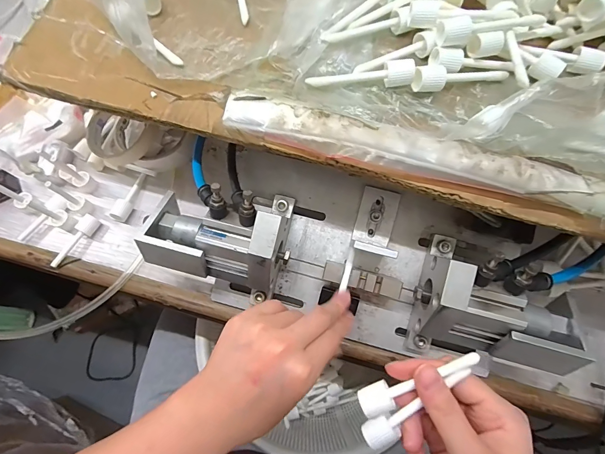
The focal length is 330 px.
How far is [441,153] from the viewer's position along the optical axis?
23.1 centimetres

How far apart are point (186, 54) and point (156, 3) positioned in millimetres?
58

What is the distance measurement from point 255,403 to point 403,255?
0.192 metres

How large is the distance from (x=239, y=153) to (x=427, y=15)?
198mm

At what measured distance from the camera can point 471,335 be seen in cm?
27.9

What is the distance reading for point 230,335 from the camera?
0.745ft

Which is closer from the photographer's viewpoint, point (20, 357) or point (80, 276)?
point (80, 276)

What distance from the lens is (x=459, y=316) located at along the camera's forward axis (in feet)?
0.859

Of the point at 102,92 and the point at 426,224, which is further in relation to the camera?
the point at 426,224

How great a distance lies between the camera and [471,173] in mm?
227

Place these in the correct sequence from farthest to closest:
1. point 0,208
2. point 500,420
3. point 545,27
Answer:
1. point 0,208
2. point 545,27
3. point 500,420

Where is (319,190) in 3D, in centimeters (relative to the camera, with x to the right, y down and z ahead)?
(1.7, -3.7, 33.2)

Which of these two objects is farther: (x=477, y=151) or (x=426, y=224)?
(x=426, y=224)

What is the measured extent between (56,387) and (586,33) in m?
1.346

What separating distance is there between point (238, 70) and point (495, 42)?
0.205 meters

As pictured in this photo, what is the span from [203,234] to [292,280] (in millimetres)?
103

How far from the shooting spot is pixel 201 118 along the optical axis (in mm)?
262

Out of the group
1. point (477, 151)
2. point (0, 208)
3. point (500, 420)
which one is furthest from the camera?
point (0, 208)

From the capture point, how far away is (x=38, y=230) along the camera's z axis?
0.379 m

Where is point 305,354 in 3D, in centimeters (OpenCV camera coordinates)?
(0.2, 8.3, 21.5)

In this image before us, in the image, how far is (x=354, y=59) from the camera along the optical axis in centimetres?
26.9

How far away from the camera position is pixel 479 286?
262mm

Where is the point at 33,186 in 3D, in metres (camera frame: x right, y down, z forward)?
(-0.342, -0.051, 0.422)
